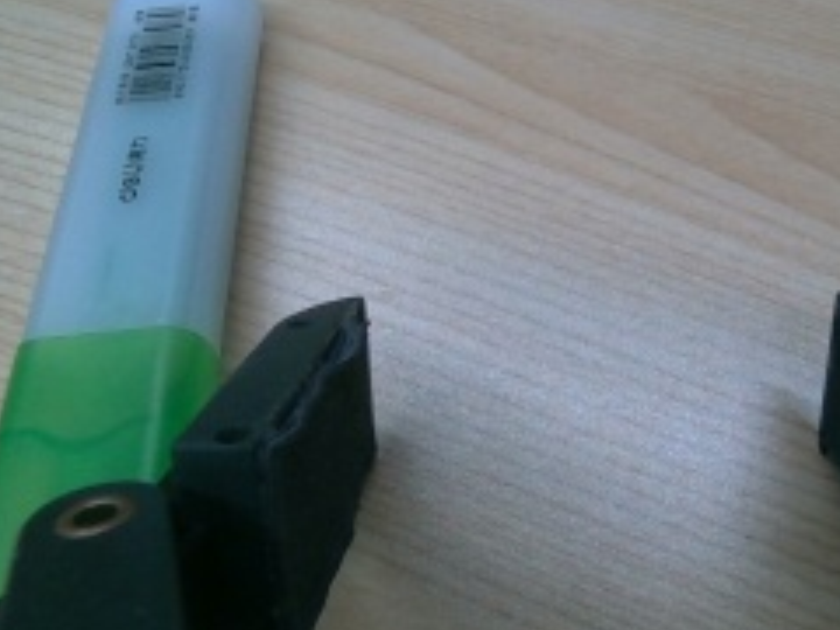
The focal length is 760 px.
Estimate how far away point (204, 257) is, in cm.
11.1
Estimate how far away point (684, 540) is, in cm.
10.1
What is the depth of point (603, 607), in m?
0.097
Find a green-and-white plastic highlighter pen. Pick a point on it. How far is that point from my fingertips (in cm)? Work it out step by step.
Where the fingertips would meet: at (594, 334), depth ≈ 11.2 cm
Green-and-white plastic highlighter pen: at (117, 376), depth ≈ 9.7 cm
Ahead = object depth − fingertip depth = 9.7 − 11.2 = -1.5 cm
Right of the fingertips ≈ -6.3 cm
Down from the fingertips ≈ 0.5 cm
Straight-line distance = √(ahead² + right² + down²) = √((-1.5)² + (-6.3)² + 0.5²) = 6.5 cm
